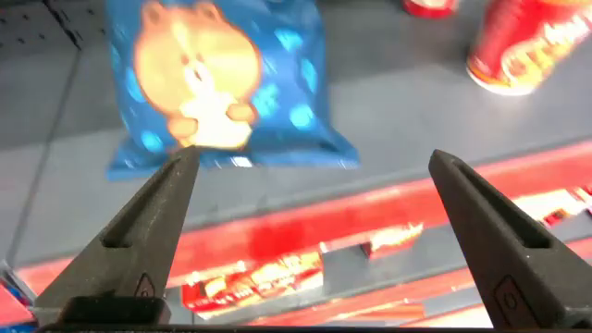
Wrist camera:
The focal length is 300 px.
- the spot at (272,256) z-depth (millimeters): 249
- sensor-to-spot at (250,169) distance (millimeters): 260
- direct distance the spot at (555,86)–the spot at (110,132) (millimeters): 431
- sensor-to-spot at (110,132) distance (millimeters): 298
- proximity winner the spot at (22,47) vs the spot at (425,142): spot at (425,142)
